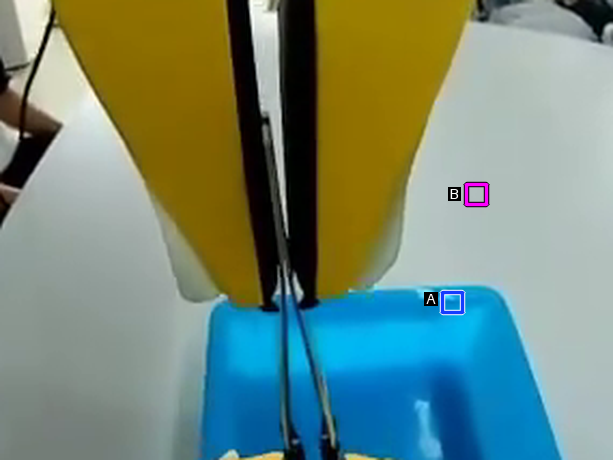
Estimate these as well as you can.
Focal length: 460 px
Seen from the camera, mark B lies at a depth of 318 mm.
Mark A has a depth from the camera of 181 mm.
